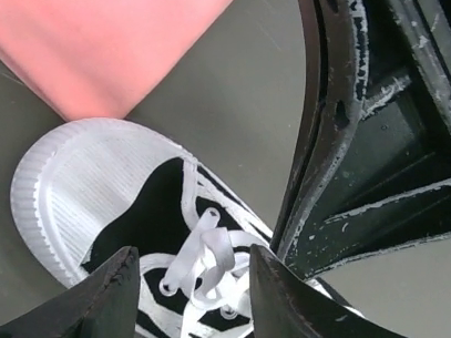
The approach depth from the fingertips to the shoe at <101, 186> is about 5.1 centimetres.
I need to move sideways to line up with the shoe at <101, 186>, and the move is 4.2 centimetres left.
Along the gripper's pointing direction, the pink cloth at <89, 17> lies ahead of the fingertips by 14.0 centimetres.
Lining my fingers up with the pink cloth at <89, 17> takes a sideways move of 5.6 centimetres left.
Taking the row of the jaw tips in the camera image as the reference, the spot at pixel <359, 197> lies above it.
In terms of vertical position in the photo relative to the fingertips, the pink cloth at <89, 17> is further up.
